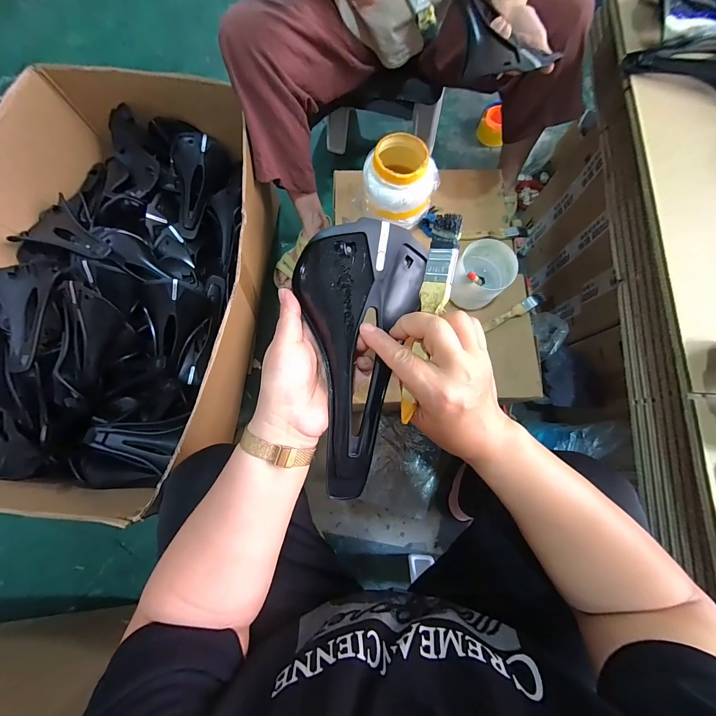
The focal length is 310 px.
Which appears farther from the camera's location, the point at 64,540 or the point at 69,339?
the point at 64,540

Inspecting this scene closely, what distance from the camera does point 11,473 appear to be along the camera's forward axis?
584 mm

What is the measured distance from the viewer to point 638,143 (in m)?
0.475

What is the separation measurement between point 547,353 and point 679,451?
0.271m

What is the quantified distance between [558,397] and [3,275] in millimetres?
1127

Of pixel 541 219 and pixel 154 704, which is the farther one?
pixel 541 219

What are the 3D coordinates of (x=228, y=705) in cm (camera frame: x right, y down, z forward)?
(-8.2, 22.1, 20.0)

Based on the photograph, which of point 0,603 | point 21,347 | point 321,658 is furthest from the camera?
point 0,603

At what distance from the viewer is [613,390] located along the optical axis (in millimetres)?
615

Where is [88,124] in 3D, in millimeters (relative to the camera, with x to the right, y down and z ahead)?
(-592, -514, 690)

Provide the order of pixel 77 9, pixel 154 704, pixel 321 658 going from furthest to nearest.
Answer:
pixel 77 9
pixel 321 658
pixel 154 704

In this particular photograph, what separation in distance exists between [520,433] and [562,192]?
0.729 metres

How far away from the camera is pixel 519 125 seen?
662 millimetres

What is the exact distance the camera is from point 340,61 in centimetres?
62.1

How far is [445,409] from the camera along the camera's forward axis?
0.232m

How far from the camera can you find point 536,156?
0.903 m

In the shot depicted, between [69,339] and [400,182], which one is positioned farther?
[69,339]

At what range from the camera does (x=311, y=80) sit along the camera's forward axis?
612mm

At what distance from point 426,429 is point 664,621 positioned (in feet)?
0.681

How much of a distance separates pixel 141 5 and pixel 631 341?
1666 millimetres

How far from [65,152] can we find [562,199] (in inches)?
43.30

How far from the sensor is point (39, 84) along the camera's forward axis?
590mm

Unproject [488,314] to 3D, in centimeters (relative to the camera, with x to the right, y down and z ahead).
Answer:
(24.7, -8.2, 59.5)
